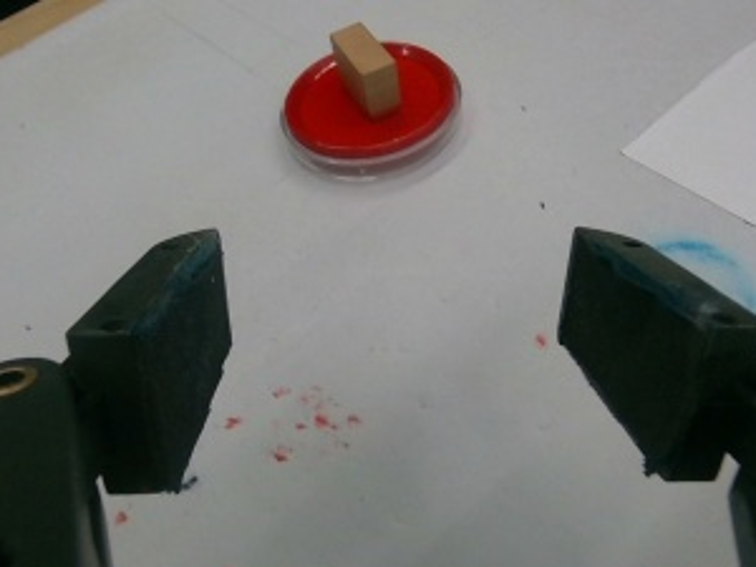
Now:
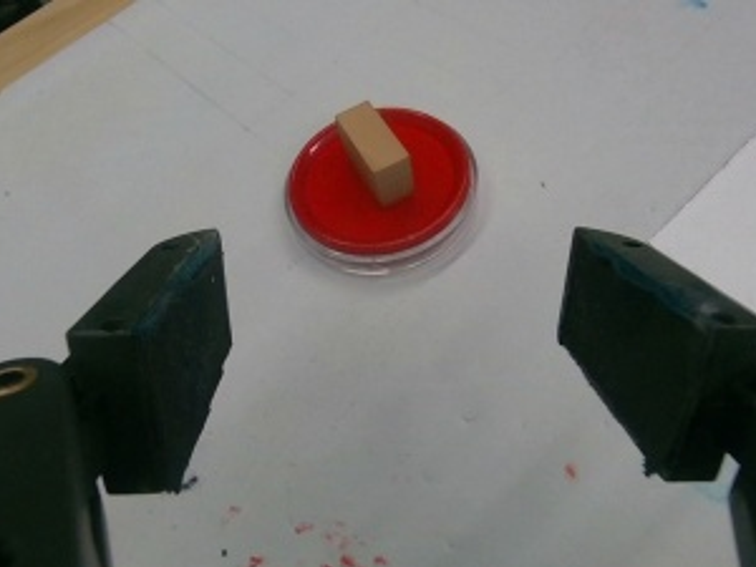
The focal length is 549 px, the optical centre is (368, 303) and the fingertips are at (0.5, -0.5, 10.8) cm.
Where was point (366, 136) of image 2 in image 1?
[357, 49]
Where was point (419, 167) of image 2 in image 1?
[406, 87]
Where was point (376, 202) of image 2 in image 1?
[365, 113]
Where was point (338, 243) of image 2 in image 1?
[328, 150]
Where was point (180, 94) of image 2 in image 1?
[190, 44]
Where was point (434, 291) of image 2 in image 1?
[418, 198]
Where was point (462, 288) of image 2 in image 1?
[444, 192]
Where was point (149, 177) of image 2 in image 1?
[158, 112]
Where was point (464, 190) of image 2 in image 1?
[449, 107]
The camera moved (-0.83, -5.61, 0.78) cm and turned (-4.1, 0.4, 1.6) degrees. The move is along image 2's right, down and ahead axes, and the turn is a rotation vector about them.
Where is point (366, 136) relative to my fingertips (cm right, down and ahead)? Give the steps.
In image 1: (357, 49)
Lens distortion: small
Corrected for the turn = (357, 49) rotated by (4.1, -0.4, -1.6) degrees = (345, 0)
Shift in y = 0 − 136 = -136 px
Pixels from centre = 0 − 303 = -303 px
Depth = (focal length × move down − pixels from centre × move ahead) ÷ shift = (549 × (-5.61) − (-303) × 0.78) ÷ (-136) = (-3079.89 − (-236.34)) ÷ (-136) = -2843.55 ÷ (-136) = 20.9 cm
Right of the camera = (x − centre x) × depth ÷ focal length = (366 − 368) × 20.9 ÷ 549 = -0.1 cm
Down from the camera = (y − centre y) × depth ÷ focal length = (136 − 303) × 20.9 ÷ 549 = -6.4 cm
Offset = (right, down, depth) − fingertips = (-0.1, -6.4, 20.9) − (0.5, -0.5, 10.8) = (-0.6, -5.9, 10.1) cm
Is that point where the fingertips would close? no
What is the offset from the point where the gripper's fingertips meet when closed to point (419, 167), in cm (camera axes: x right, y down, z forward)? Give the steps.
In image 1: (406, 87)
Lens distortion: small
Corrected for the turn = (406, 87) rotated by (4.1, -0.4, -1.6) degrees = (396, 39)
Shift in y = 39 − 167 = -128 px
Pixels from centre = 39 − 303 = -264 px
Depth = (focal length × move down − pixels from centre × move ahead) ÷ shift = (549 × (-5.61) − (-264) × 0.78) ÷ (-128) = (-3079.89 − (-205.92)) ÷ (-128) = -2873.97 ÷ (-128) = 22.5 cm
Right of the camera = (x − centre x) × depth ÷ focal length = (419 − 368) × 22.5 ÷ 549 = 2.1 cm
Down from the camera = (y − centre y) × depth ÷ focal length = (167 − 303) × 22.5 ÷ 549 = -5.6 cm
Offset = (right, down, depth) − fingertips = (2.1, -5.6, 22.5) − (0.5, -0.5, 10.8) = (1.6, -5.1, 11.7) cm
Is that point where the fingertips would close? no
